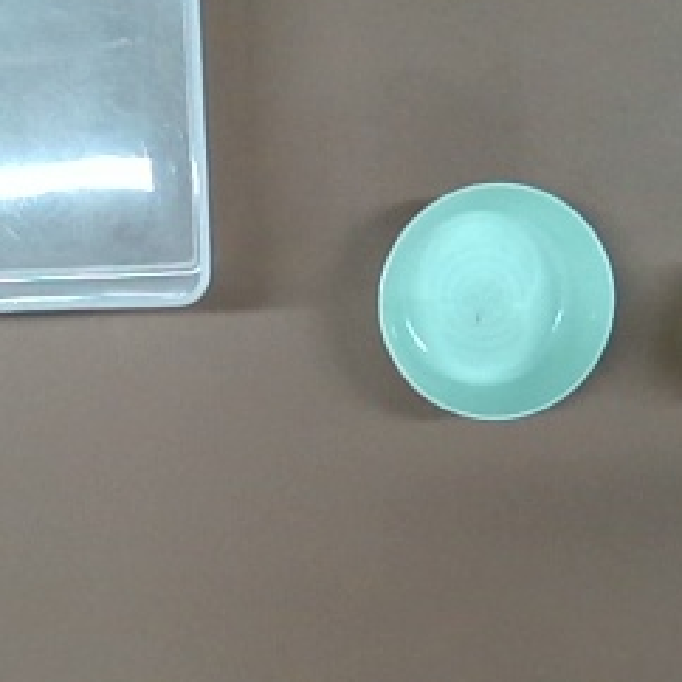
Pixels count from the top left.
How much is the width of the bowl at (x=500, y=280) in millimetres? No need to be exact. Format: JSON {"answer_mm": 123}
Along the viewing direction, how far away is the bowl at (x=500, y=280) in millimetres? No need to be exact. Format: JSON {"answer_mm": 594}
